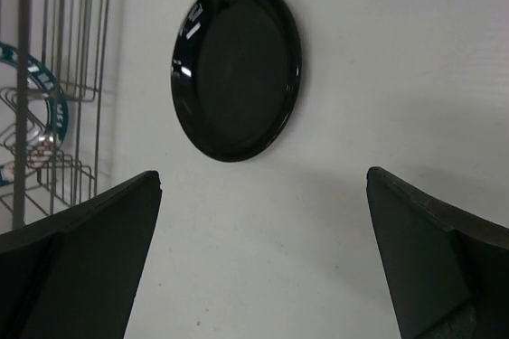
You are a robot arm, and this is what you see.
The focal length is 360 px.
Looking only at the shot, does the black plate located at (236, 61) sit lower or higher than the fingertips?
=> The black plate located at (236, 61) is higher in the shot.
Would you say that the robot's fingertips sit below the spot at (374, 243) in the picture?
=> No.
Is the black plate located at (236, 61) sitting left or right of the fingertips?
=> Left!
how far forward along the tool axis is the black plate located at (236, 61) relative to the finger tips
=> I'd say 15.8 centimeters.
